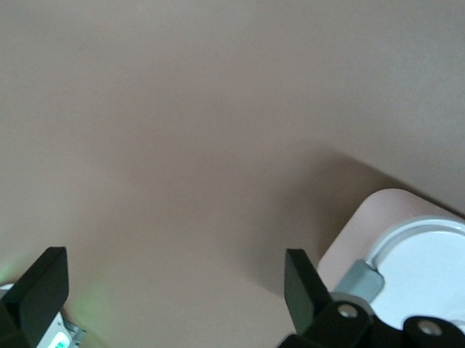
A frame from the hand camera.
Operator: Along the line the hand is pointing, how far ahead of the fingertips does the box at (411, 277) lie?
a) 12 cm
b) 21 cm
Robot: b)
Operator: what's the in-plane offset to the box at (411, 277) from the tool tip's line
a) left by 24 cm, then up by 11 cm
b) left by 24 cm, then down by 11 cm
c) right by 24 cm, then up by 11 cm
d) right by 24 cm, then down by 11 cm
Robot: d)
